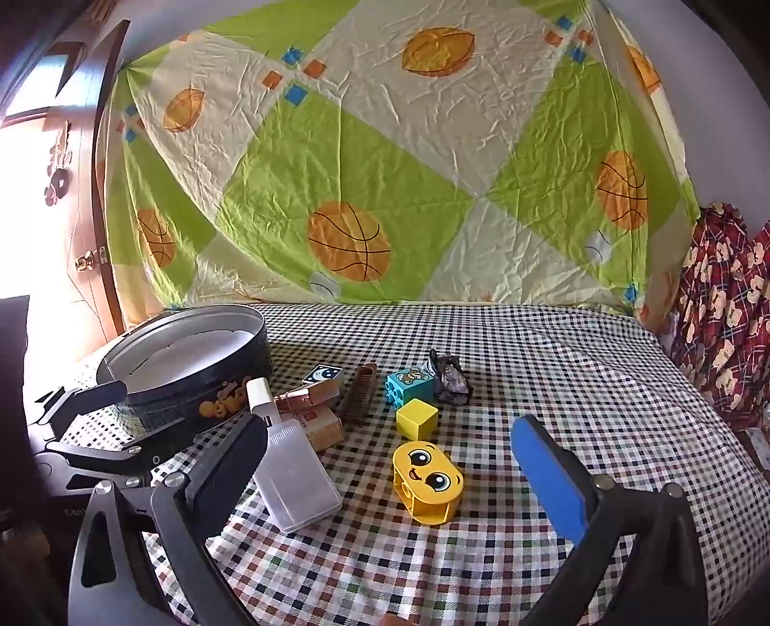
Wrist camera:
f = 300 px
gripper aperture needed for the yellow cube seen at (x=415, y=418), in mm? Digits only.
38
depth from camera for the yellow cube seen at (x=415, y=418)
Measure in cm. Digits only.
25.3
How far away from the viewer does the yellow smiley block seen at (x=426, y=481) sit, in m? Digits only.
0.180
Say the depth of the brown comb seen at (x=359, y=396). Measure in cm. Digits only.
30.4
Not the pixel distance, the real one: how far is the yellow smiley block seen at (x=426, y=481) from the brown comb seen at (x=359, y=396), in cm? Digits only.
14.0
